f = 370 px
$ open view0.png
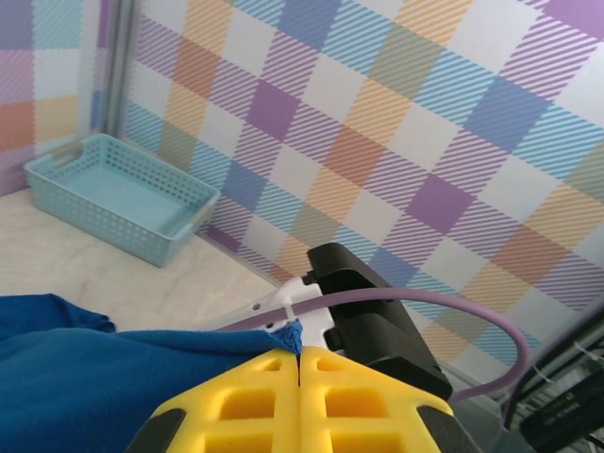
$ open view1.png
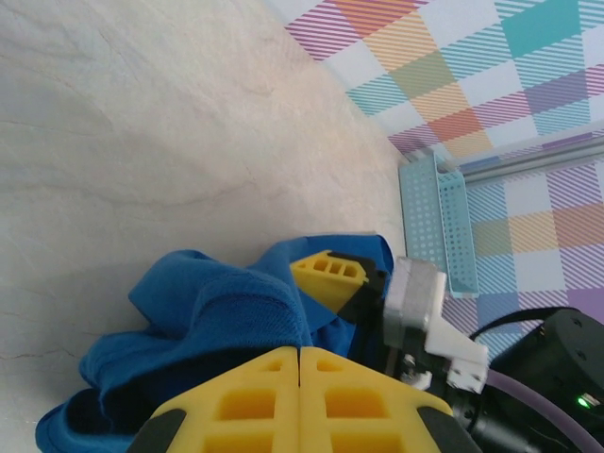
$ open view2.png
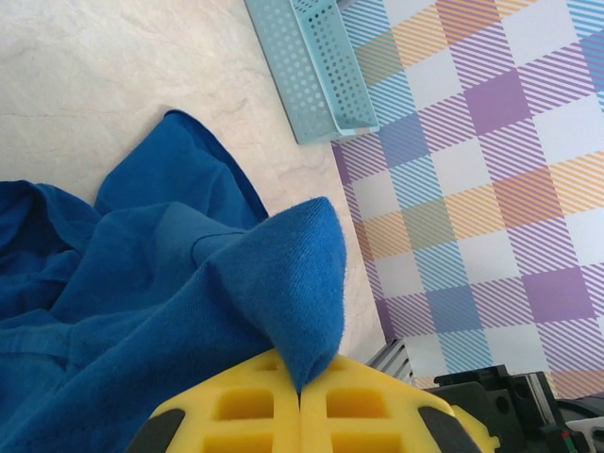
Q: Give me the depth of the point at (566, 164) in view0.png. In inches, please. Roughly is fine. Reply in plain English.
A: Its depth is about 22 inches.
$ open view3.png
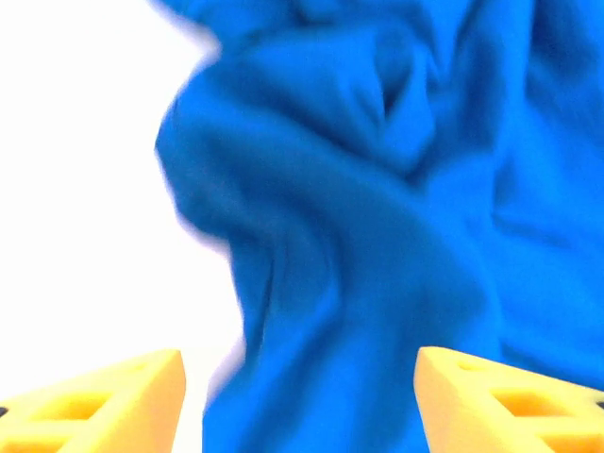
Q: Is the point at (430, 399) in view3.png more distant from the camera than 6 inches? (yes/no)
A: no
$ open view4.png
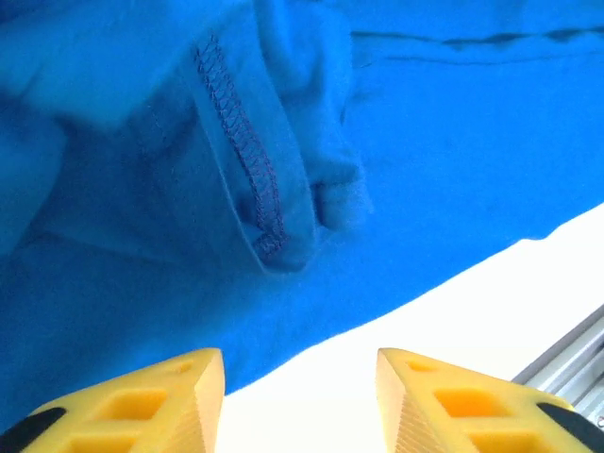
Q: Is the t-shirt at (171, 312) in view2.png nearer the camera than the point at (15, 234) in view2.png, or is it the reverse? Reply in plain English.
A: The t-shirt at (171, 312) in view2.png is nearer.
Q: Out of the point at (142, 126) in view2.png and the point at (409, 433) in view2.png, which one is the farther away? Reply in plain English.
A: I think the point at (142, 126) in view2.png.
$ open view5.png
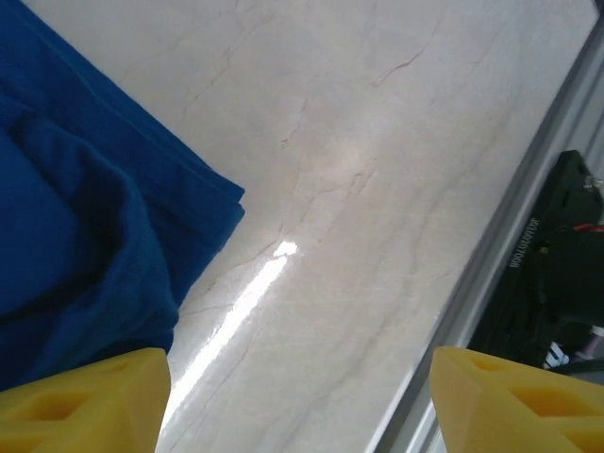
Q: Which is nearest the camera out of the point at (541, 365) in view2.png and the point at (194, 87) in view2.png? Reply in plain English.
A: The point at (194, 87) in view2.png is nearer the lens.
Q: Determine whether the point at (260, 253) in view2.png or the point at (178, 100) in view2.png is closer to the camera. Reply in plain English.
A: Looks like the point at (260, 253) in view2.png.
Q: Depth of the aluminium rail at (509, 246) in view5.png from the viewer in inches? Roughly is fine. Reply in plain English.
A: It's about 10 inches away.
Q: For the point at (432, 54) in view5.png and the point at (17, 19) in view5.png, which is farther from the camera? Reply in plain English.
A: The point at (432, 54) in view5.png is the farther one.
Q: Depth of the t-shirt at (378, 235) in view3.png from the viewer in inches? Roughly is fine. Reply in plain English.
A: Maybe 6 inches.
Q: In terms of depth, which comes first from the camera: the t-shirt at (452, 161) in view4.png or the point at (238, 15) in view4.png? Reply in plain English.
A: The point at (238, 15) in view4.png is the nearer one.
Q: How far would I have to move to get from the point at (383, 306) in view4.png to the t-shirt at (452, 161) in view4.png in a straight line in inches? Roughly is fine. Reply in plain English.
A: It comes to 3 inches.
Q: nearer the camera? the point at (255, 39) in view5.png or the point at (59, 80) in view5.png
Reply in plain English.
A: The point at (59, 80) in view5.png, I think.
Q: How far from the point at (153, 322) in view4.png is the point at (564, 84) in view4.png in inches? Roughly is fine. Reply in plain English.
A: 10 inches
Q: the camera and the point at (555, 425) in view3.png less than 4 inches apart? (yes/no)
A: yes
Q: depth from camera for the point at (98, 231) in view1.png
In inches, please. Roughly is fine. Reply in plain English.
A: I'd say 11 inches.
